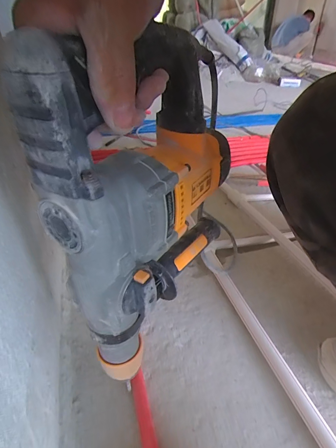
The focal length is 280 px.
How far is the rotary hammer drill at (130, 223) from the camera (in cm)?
28.7
